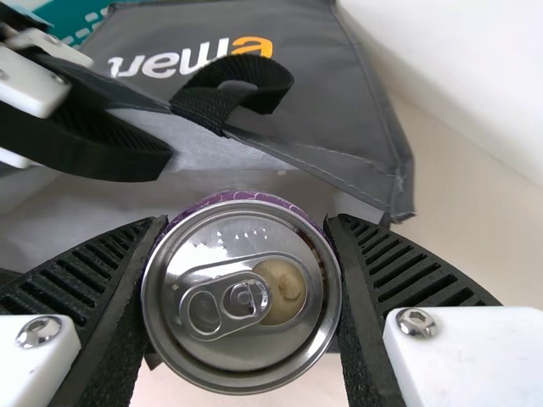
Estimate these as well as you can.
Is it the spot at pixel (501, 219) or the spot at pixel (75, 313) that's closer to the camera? spot at pixel (75, 313)
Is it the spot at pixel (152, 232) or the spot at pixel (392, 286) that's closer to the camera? spot at pixel (392, 286)
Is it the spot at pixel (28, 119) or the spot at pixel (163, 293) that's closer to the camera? spot at pixel (163, 293)
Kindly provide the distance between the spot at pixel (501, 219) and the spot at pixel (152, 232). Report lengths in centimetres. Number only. 36.3
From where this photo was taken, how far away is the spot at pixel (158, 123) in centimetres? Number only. 18.6
